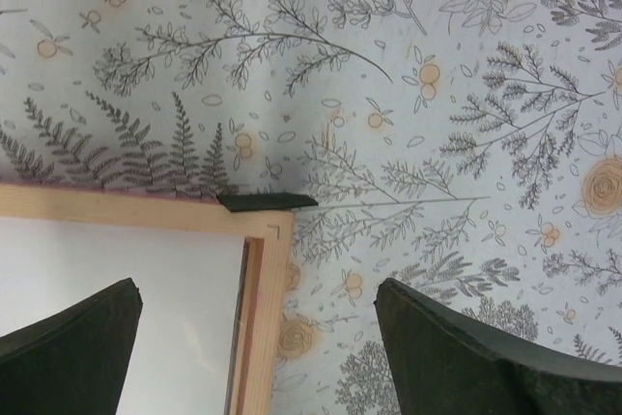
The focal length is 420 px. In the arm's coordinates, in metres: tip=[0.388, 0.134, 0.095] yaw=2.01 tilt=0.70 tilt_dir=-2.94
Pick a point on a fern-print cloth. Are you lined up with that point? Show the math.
Fern-print cloth: at (458, 116)
Spot straight below the gripper: (228, 240)
Offset right in the picture ≈ 0.143 m
Offset up in the picture ≈ 0.069 m
Picture right, in the arm's axes = (cos(yaw), sin(yaw)) = (cos(2.01), sin(2.01)) = (-0.425, 0.905)
Picture up, in the arm's axes = (-sin(yaw), cos(yaw)) = (-0.905, -0.425)
Move = offset right × picture right + offset up × picture up = 0.143 × (-0.425, 0.905) + 0.069 × (-0.905, -0.425) = (-0.123, 0.100) m
New position = tip + move = (0.388, 0.134) + (-0.123, 0.100) = (0.265, 0.234) m
Distance to move = √((-0.123)² + 0.100²) = 0.159 m
Lined up (within 0.02 m)? 0.159 ≥ 0.02, so no
